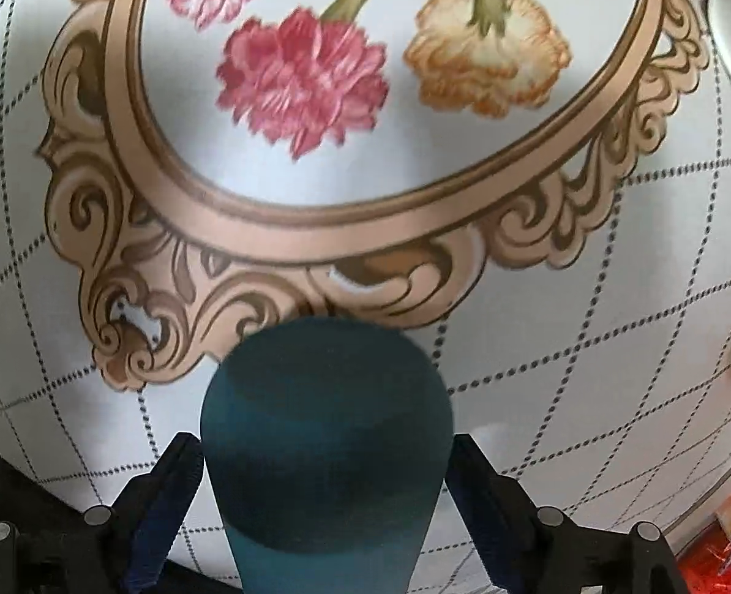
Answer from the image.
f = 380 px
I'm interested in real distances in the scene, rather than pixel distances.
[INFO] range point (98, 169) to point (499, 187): 9.7cm
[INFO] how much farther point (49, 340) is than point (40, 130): 2.6cm
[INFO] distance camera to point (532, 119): 7.3cm
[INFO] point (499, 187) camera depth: 8.0cm
